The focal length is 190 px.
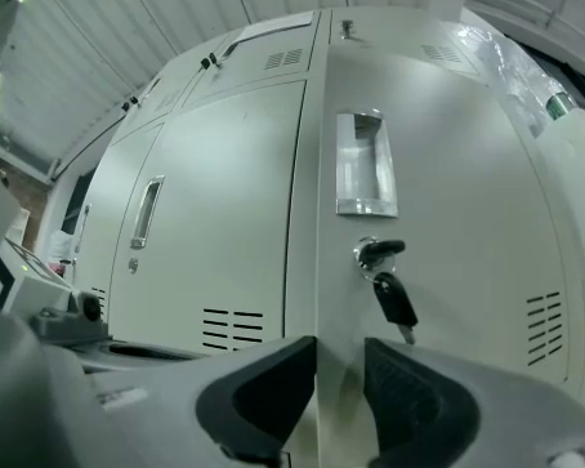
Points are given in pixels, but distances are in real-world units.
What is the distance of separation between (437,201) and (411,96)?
121mm

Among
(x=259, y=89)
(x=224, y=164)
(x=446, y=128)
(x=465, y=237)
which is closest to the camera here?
(x=465, y=237)

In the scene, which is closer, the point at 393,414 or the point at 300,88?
the point at 393,414

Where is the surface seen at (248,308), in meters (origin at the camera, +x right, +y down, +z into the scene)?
(-0.042, 0.067, 0.173)

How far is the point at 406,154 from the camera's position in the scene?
0.13m

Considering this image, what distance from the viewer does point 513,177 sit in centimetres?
11.3

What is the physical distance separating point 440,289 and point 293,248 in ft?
0.41

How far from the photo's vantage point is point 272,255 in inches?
7.11

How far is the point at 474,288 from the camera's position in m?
0.10

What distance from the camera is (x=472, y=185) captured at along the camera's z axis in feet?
0.39

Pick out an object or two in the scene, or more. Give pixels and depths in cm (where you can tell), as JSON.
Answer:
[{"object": "open locker door", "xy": [468, 221], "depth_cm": 11.4}, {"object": "dark-headed key", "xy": [392, 292]}, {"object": "small grille", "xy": [543, 326]}, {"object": "recessed handle", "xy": [365, 164]}]

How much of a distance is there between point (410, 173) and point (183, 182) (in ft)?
0.89

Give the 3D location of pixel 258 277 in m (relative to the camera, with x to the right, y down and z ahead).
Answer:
(-0.032, 0.039, 0.178)

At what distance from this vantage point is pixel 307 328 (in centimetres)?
15.1

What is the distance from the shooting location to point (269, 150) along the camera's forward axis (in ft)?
0.74

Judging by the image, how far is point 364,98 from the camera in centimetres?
15.2

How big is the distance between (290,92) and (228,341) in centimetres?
32.0
